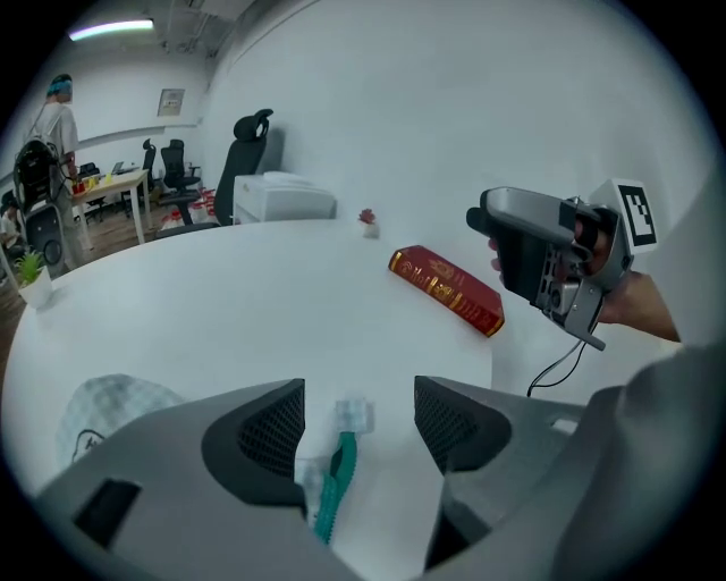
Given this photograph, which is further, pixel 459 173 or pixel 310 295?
pixel 459 173

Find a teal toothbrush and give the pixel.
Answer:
(337,468)

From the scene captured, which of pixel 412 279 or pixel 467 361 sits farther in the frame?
pixel 412 279

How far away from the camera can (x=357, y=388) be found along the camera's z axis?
6.35 inches

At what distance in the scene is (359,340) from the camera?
0.211m

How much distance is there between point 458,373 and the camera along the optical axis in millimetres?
212

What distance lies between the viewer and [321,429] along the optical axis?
12.0 centimetres

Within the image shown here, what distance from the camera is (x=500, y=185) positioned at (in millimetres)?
324

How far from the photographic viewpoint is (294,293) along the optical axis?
0.799 ft

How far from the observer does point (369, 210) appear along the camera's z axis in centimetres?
51.7

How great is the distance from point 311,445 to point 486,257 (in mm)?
535

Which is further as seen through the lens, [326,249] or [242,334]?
[326,249]

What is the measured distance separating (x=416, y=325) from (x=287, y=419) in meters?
0.241

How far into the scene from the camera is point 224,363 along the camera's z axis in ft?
0.436

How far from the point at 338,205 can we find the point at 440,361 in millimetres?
632

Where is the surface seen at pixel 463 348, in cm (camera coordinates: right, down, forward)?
(17.5, 9.6, 25.8)

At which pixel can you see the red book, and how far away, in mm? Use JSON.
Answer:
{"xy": [449, 289], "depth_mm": 330}

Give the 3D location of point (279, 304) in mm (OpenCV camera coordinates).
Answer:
(-106, 17, 217)

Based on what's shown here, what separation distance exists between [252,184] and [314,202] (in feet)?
0.712
